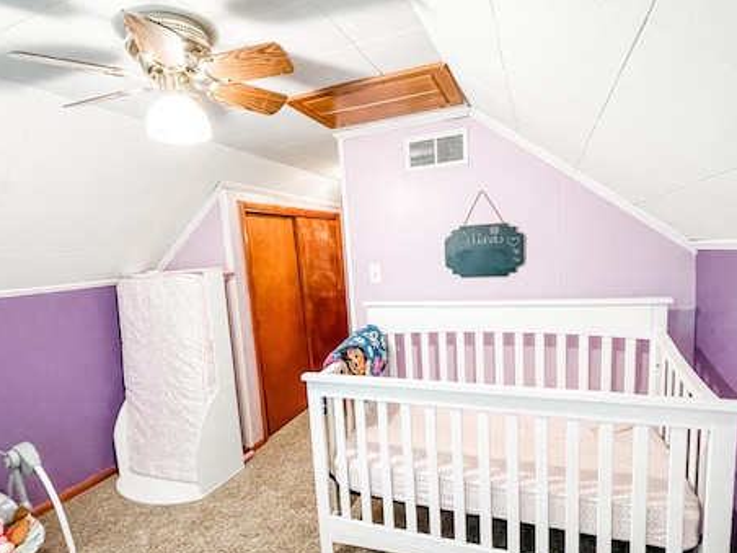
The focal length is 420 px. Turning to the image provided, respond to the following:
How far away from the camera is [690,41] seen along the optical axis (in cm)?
69

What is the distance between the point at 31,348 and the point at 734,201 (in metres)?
3.16

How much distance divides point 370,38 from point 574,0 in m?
0.94

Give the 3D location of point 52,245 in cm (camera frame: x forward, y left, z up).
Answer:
(222, 167, 15)

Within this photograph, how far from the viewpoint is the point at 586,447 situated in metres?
1.73

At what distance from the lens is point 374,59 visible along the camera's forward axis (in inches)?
69.4

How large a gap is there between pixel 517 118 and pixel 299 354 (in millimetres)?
2400

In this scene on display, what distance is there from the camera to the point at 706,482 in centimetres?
122

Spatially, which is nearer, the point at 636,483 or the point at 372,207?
the point at 636,483

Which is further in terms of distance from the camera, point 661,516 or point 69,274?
point 69,274

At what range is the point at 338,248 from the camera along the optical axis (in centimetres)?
424

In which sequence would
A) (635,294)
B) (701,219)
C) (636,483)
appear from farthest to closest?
(635,294)
(701,219)
(636,483)

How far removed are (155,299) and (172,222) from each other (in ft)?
1.94

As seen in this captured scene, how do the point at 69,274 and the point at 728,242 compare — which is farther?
the point at 69,274

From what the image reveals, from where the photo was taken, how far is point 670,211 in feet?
5.72

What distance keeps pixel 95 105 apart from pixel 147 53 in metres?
0.86

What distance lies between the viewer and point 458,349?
236cm

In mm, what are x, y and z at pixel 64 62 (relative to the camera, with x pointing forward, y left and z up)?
(1198, 837, 579)

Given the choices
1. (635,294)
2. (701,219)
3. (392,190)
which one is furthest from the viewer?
(392,190)

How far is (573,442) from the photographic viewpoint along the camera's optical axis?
4.35ft

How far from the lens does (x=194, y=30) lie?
1.42m

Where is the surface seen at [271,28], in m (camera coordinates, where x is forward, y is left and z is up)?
(1.50, 0.33, 0.83)

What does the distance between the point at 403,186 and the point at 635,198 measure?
1151 millimetres
